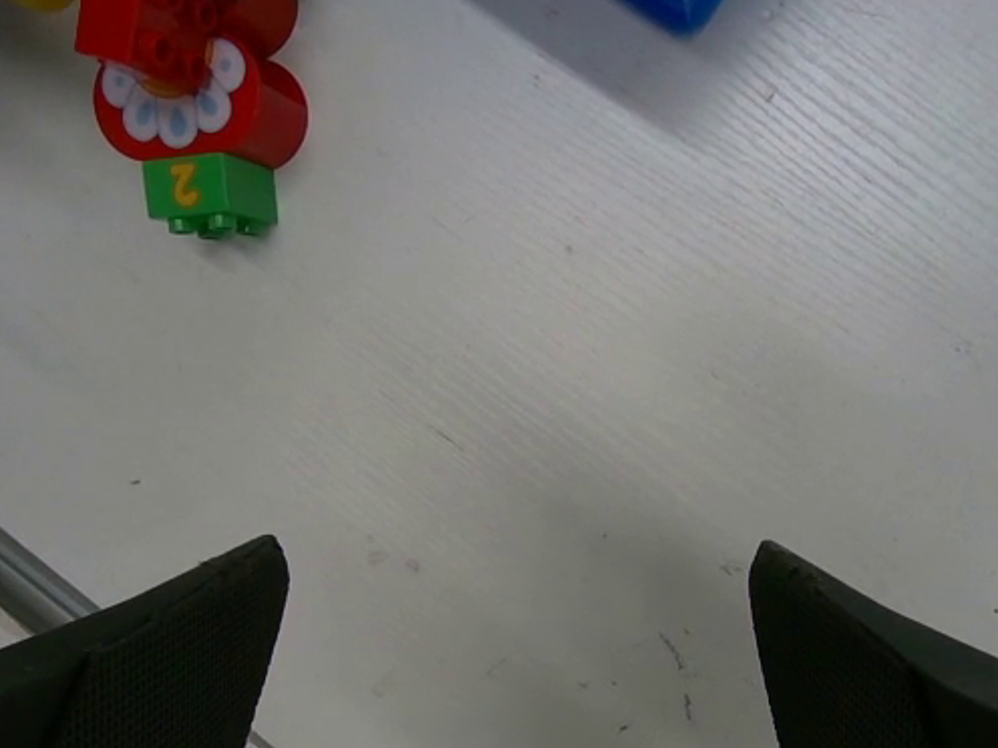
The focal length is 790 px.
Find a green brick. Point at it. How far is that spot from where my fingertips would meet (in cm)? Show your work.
Where the fingertips would meet: pixel (514, 558), depth ≈ 14.9 cm
Green brick: pixel (210, 196), depth ≈ 26.0 cm
Ahead = object depth − fingertip depth = 26.0 − 14.9 = 11.1 cm
Right of the fingertips ≈ -10.6 cm
Down from the fingertips ≈ -10.8 cm
Distance = √(ahead² + right² + down²) = √(11.1² + (-10.6)² + (-10.8)²) = 18.8 cm
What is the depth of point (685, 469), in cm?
27.4
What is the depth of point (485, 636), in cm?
30.0
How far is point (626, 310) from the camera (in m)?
0.270
